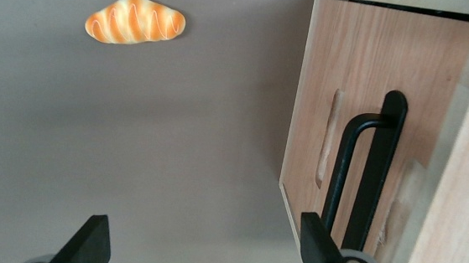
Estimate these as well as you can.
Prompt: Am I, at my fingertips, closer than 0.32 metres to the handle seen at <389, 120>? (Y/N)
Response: Y

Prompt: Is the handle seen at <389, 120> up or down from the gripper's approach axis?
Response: up

